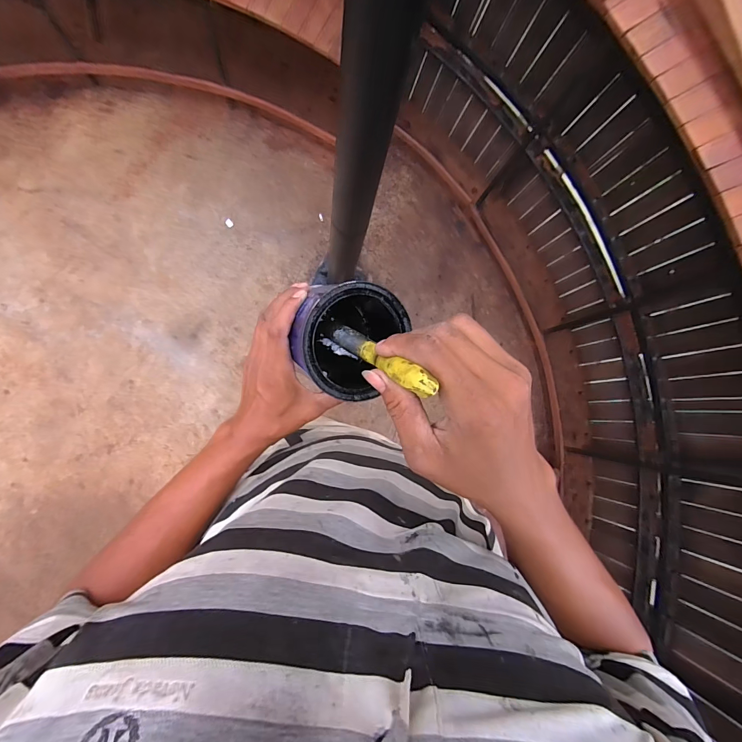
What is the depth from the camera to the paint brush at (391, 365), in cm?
25.6
